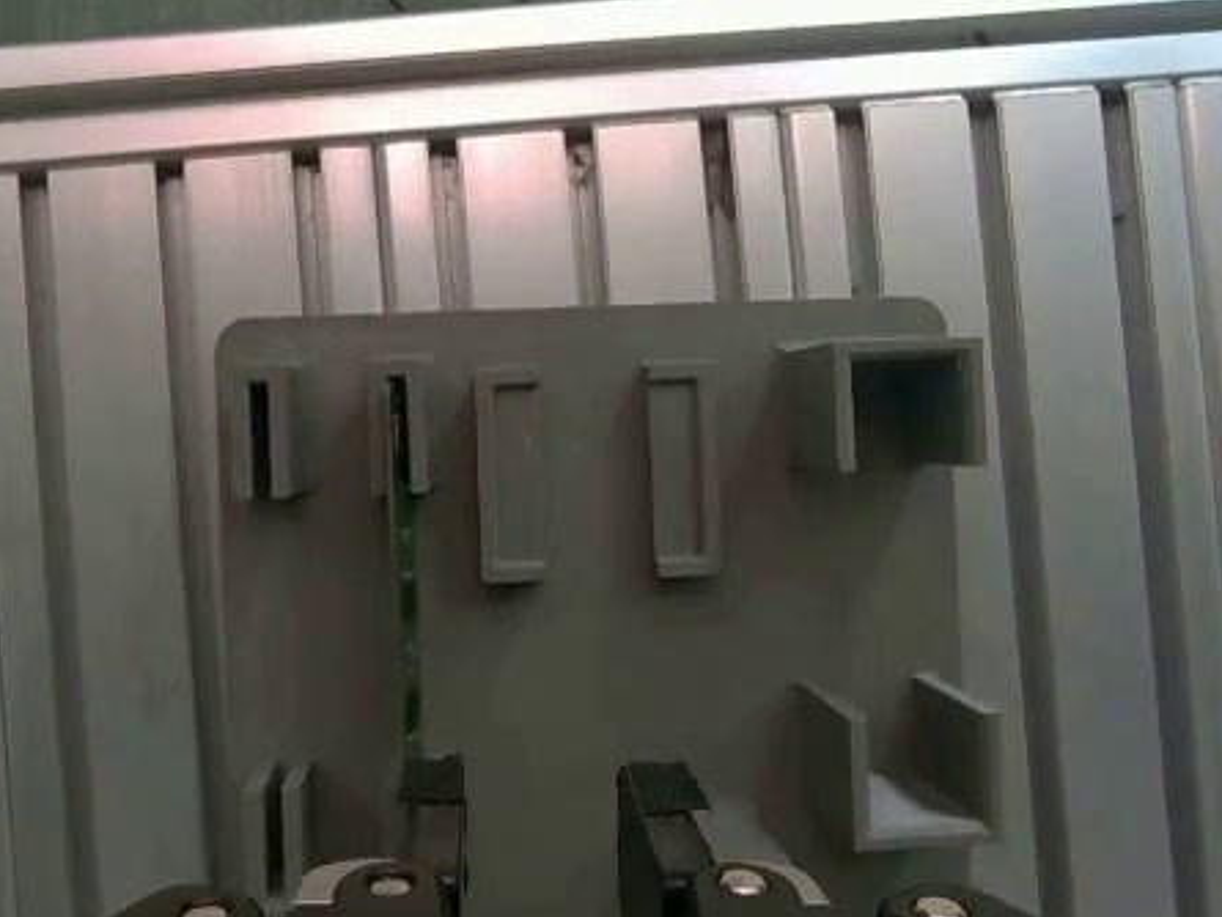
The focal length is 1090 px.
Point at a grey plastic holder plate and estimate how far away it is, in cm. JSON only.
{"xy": [646, 569], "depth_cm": 30.5}
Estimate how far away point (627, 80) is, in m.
0.317
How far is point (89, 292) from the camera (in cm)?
31.4
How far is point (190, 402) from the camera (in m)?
0.314
